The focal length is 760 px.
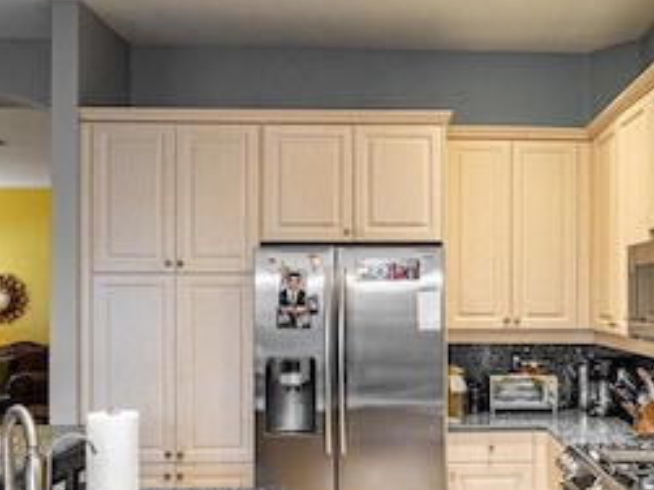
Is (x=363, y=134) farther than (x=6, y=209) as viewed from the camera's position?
No

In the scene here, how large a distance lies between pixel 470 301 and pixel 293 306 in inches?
38.4

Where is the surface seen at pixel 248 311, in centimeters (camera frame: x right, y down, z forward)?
(-34, 32, 366)

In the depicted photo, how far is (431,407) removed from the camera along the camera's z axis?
3.42m

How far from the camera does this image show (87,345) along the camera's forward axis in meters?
3.70

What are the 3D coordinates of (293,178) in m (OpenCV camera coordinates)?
(-0.13, -0.30, 3.68)

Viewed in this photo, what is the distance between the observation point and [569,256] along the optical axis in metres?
3.84

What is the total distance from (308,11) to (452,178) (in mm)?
1071

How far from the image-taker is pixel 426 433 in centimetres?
342

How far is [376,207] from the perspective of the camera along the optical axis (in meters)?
3.63

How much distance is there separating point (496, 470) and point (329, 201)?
5.04 feet

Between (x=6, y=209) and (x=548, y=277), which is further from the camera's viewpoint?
(x=6, y=209)

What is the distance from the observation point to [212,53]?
170 inches

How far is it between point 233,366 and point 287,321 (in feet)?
1.23

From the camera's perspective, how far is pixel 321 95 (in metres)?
4.25

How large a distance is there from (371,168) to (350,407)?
1.13m

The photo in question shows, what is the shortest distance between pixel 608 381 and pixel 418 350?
3.89 feet

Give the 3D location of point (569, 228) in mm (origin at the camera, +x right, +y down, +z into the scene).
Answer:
(1293, -87, 3850)

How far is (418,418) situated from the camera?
3.43 m

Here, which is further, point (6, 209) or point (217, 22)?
point (6, 209)

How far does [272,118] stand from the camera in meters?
3.70
